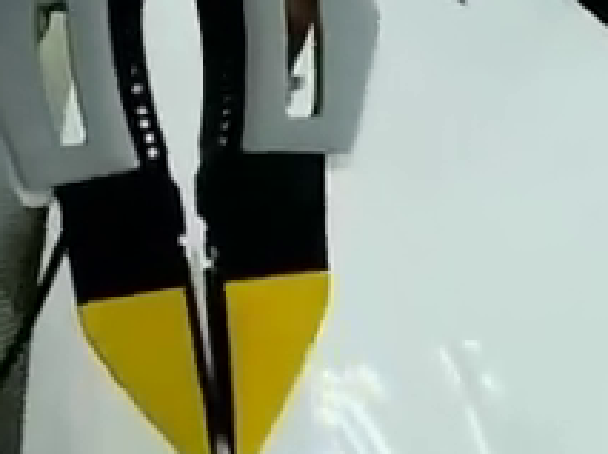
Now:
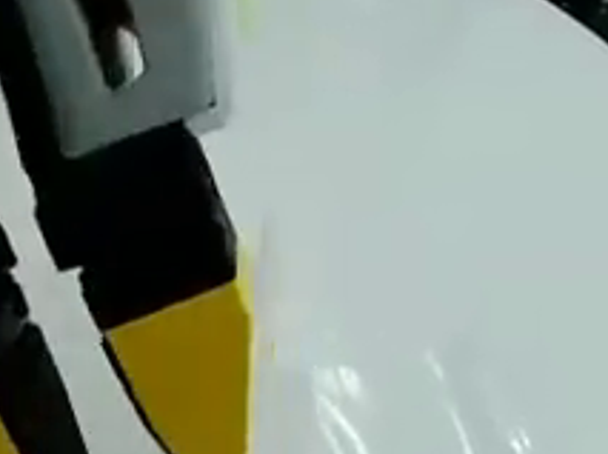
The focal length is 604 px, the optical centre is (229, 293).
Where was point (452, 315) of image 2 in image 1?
[495, 333]
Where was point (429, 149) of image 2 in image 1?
[491, 169]
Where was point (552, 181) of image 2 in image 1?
[604, 217]
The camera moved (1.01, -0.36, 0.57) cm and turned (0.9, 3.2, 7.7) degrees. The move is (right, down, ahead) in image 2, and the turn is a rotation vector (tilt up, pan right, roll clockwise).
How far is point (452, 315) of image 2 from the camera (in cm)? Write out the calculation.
Match in image 1: (495, 333)
Lens distortion: too large to triangulate
Depth ~ 30.2 cm
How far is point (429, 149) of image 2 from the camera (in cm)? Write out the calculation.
Match in image 1: (491, 169)
Lens distortion: too large to triangulate
Depth ~ 42.5 cm
